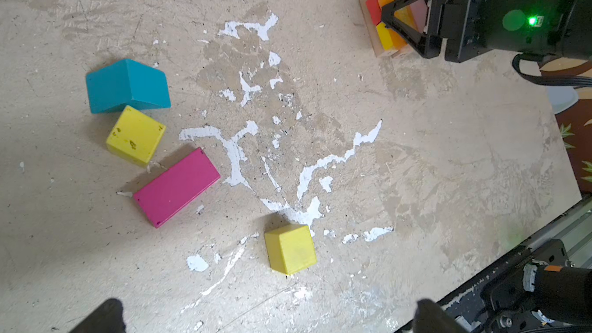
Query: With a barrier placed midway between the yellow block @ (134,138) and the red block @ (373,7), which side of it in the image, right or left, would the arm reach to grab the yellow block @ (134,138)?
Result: Left.
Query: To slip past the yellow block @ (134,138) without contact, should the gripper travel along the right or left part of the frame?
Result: Right.
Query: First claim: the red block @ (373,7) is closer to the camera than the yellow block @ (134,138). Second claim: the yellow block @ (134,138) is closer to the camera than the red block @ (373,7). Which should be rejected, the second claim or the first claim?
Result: The first claim.
